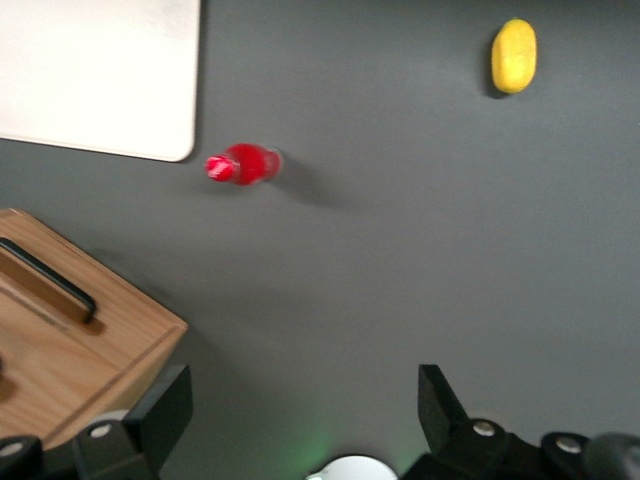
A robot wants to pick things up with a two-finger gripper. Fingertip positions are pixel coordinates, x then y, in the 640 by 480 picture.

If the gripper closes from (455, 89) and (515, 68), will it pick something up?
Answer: No

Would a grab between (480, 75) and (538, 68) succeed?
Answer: Yes

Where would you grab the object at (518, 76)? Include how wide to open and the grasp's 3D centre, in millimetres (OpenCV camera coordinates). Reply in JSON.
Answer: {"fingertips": [[477, 63], [540, 55]], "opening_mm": 79, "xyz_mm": [238, -233, 493]}

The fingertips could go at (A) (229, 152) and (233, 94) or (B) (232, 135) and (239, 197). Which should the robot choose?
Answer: B

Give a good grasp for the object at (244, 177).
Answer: [[214, 138], [248, 191]]

